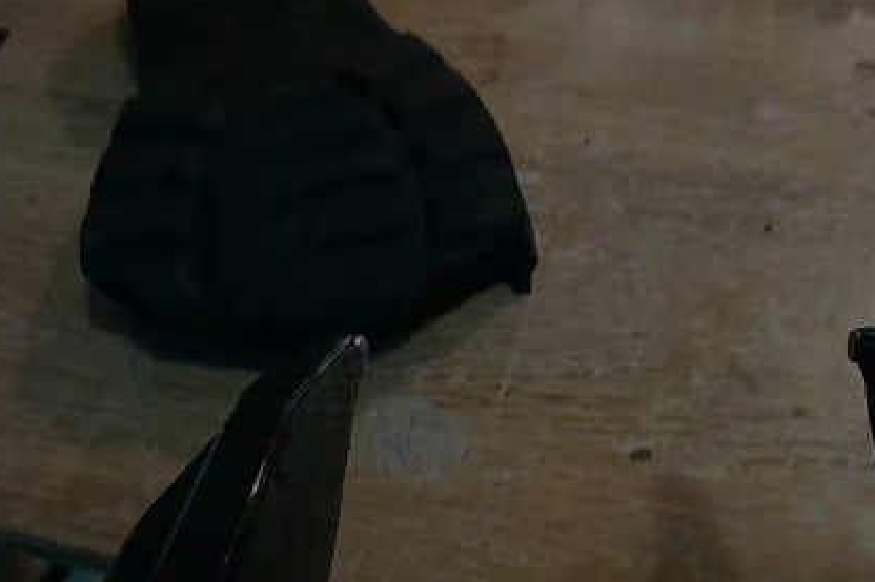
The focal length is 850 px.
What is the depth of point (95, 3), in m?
0.336
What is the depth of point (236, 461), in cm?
7.7
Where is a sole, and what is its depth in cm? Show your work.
Position in the image: (282, 133)
Edge pixels: (124, 104), (509, 147)
Apparent size = √((509 - 124)² + (147 - 104)²) = 387 px
True size ≈ 9.6 cm
Depth = focal length · true size / apparent size = 850 · 9.6 / 387 = 21.1 cm
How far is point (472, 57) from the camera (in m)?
0.290
